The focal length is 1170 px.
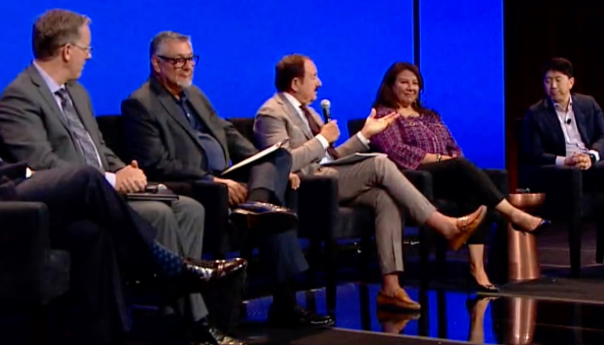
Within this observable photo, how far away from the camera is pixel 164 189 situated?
12.7ft

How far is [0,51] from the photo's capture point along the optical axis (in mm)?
4516

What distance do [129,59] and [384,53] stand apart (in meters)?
1.94

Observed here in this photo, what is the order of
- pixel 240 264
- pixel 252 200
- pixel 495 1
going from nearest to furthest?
pixel 240 264, pixel 252 200, pixel 495 1

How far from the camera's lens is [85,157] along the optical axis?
3.81 metres

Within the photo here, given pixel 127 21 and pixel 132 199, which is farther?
pixel 127 21

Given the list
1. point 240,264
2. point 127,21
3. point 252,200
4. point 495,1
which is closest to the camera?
point 240,264

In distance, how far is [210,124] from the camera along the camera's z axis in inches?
178

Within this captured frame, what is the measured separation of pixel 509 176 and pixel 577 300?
3.65m

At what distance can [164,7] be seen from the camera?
5215 mm

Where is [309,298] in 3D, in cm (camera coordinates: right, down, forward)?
(3, 55, 513)

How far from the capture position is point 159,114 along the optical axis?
429 centimetres

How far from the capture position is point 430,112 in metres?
5.56

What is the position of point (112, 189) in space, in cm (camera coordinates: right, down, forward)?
(-52, 5, 322)

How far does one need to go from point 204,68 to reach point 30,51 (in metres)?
1.01

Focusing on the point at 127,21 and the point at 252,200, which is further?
the point at 127,21

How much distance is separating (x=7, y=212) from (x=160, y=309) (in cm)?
155

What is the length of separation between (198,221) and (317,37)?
241cm

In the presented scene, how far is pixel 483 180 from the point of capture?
16.9ft

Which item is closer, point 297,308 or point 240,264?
point 240,264

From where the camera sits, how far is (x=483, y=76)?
7.47 metres

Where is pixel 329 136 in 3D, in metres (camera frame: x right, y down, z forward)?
(0.11, -0.15, 4.76)

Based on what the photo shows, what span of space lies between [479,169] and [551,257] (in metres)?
1.74
